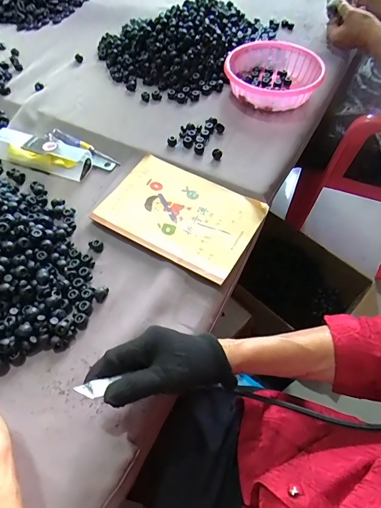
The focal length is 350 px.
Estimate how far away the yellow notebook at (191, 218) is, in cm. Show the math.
Endpoints: (120, 182), (246, 247)
Actual size ~ 19.5 cm
Size in pixels = sqrt((246 - 120)**2 + (247 - 182)**2) = 142 px
Depth = focal length * actual size / size in pixels = 350 * 19.5 / 142 = 48.1 cm
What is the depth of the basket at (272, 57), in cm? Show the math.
Endpoints: (224, 73), (325, 73)
Actual size ~ 17.5 cm
Size in pixels = 325 - 224 = 101 px
Depth = focal length * actual size / size in pixels = 350 * 17.5 / 101 = 60.6 cm
